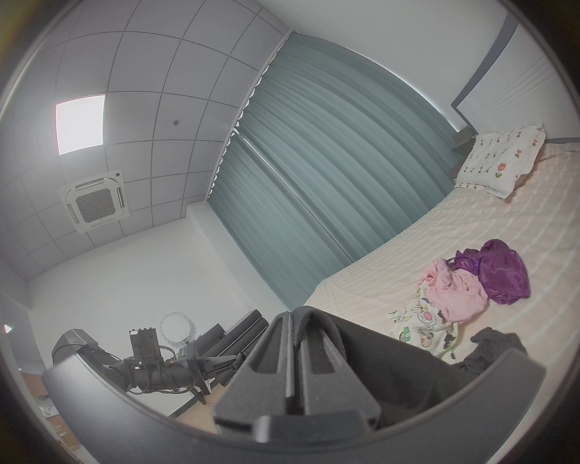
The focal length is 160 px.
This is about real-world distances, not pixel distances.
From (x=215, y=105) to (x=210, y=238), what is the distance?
2.176m

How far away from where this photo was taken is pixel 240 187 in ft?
8.021

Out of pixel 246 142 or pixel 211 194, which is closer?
pixel 246 142

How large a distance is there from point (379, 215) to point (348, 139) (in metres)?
0.837

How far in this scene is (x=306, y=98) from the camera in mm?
1436

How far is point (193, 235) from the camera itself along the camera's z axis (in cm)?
288.1

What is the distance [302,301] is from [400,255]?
2016 millimetres

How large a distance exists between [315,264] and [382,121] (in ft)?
6.021

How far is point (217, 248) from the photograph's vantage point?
270.4 centimetres

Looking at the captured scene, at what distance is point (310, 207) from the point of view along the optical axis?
187.9 centimetres

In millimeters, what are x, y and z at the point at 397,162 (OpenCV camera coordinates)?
(1008, -649, 1215)

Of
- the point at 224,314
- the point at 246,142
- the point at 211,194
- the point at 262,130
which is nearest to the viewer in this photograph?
the point at 262,130

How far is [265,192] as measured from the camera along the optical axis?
219.2cm

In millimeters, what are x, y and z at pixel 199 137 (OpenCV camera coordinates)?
(-1301, -1370, 1859)

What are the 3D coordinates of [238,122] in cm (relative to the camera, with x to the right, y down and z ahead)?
(-78.0, -169.1, 204.5)

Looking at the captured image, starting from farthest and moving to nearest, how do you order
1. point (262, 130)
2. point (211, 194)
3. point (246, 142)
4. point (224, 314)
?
1. point (211, 194)
2. point (224, 314)
3. point (246, 142)
4. point (262, 130)

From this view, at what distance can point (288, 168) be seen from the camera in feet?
6.116

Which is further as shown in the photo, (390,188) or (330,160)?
(330,160)

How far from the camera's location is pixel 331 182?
1.636m

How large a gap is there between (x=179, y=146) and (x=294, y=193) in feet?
5.784

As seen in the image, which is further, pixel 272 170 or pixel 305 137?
pixel 272 170

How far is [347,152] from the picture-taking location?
1.433m

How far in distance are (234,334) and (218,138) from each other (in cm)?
303.2
